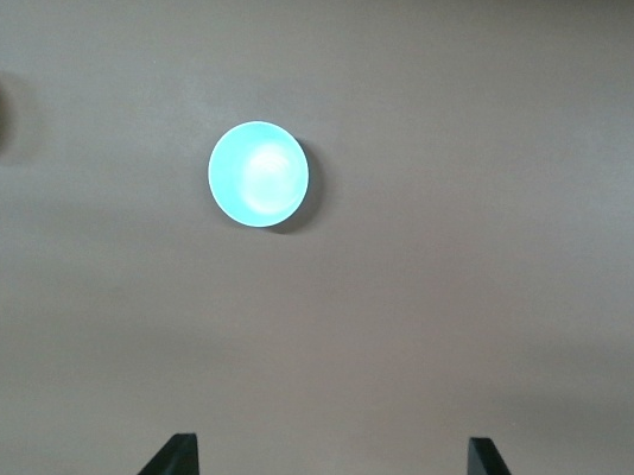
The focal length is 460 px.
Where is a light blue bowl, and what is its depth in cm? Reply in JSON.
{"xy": [259, 173], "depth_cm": 57.1}
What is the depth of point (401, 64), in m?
0.541
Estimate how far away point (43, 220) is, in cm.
61.3
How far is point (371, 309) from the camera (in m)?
0.588
